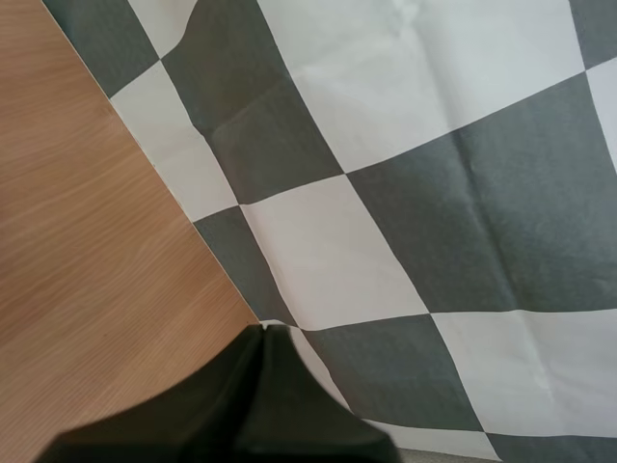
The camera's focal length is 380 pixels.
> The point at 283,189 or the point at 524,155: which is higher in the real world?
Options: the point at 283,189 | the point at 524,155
the point at 524,155
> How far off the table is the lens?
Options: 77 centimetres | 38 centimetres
38 centimetres
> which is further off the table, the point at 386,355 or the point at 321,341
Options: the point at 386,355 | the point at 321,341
the point at 386,355
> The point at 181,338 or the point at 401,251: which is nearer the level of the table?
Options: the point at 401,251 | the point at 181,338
the point at 181,338
